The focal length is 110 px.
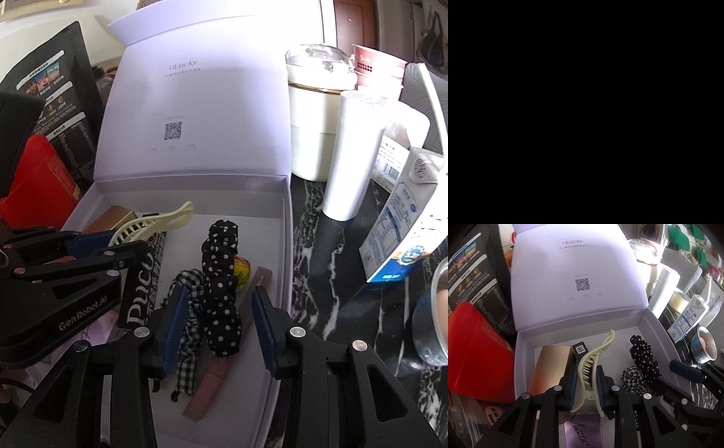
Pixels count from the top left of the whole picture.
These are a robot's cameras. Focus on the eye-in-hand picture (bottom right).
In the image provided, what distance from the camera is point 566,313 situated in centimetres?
14.1

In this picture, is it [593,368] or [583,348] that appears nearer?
[593,368]

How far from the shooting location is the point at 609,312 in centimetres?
15.1

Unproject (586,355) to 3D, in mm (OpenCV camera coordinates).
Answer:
(1, 17, 119)

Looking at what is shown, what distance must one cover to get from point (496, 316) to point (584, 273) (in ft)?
0.513

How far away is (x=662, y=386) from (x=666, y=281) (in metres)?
0.179

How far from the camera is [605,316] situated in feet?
0.520

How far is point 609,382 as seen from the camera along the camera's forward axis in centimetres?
8.8

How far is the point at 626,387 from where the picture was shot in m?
0.125

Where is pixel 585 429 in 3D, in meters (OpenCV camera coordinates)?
(0.000, 0.116, 0.102)

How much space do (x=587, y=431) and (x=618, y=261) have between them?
25.9 cm

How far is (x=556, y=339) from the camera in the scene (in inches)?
6.88

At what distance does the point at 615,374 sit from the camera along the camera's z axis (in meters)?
0.157

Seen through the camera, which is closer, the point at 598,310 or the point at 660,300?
the point at 598,310

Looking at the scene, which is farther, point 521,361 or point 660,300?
point 660,300

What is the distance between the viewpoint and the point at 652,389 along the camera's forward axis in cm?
11.4

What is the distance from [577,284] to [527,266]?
0.300 feet
